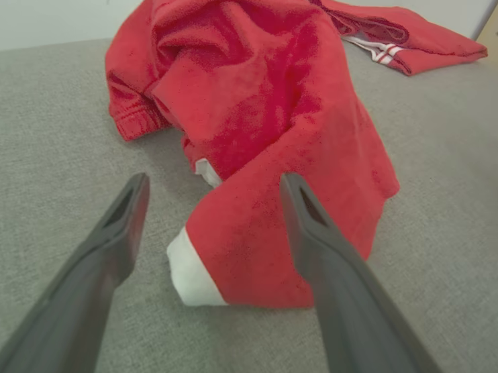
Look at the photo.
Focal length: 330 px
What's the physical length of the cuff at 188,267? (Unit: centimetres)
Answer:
2.9 centimetres
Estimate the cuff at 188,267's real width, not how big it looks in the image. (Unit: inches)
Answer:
0.6 inches
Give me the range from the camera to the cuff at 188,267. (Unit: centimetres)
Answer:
12.8 centimetres
